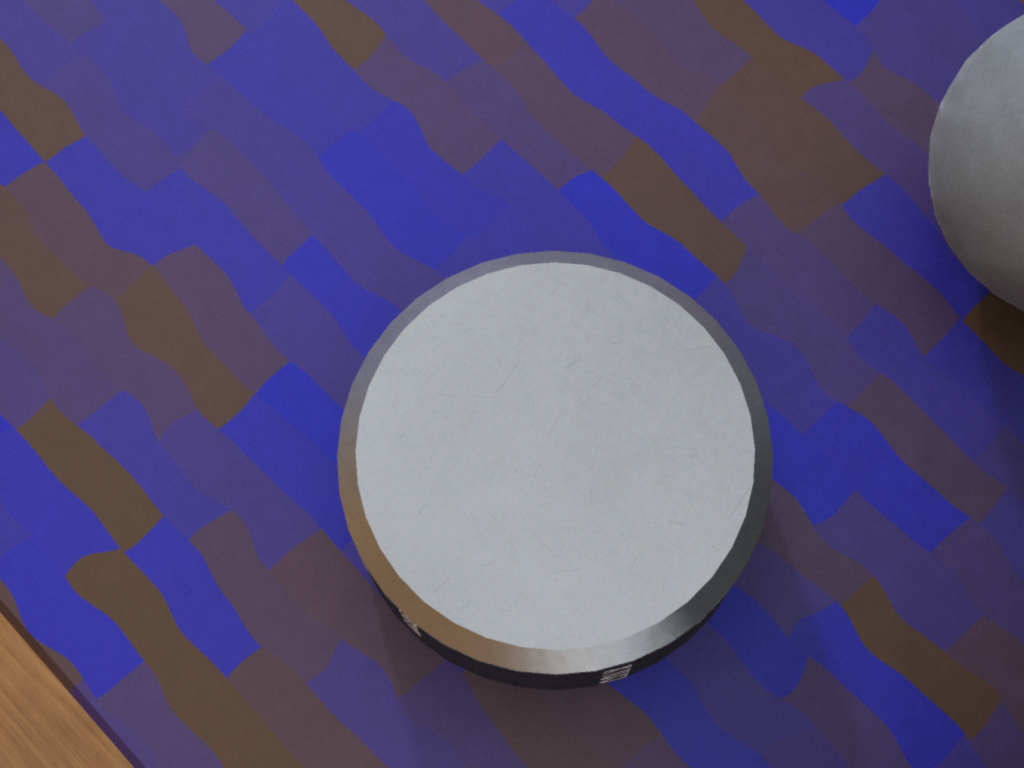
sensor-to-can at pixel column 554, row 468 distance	32.7 cm.
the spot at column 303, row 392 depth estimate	36.8 cm.
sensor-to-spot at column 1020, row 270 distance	33.2 cm.
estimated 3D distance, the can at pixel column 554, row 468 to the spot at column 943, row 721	9.8 cm.
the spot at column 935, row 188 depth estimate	34.6 cm.
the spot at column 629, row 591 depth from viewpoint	32.0 cm.
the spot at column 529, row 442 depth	32.8 cm.
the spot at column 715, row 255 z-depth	37.6 cm.
